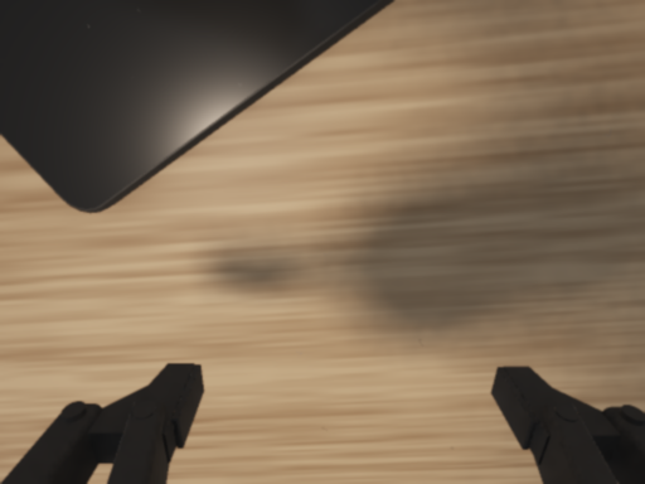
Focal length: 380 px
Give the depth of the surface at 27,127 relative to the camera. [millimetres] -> 111 millimeters
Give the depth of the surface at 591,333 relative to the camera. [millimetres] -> 145 millimeters
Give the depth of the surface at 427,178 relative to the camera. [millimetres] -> 122 millimeters
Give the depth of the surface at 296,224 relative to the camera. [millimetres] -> 130 millimeters
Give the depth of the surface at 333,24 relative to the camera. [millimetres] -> 98 millimeters
